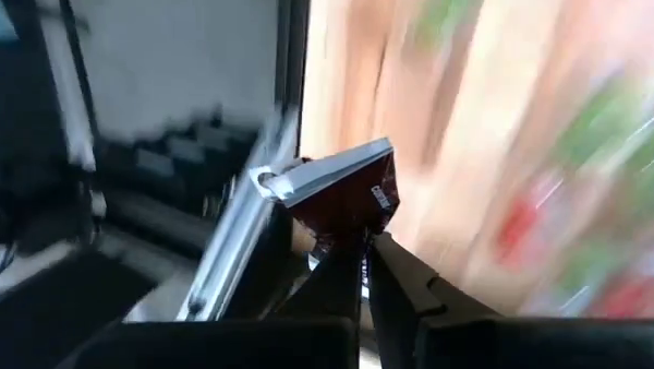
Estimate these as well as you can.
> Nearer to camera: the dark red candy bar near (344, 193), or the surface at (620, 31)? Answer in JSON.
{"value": "dark red candy bar near (344, 193)"}
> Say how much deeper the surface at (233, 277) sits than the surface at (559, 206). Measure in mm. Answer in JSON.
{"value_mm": 37}
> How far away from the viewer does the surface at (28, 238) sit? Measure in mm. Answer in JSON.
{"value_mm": 332}
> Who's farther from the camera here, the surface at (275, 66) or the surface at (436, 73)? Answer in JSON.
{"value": "surface at (275, 66)"}
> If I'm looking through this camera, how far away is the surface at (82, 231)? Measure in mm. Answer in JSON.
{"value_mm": 377}
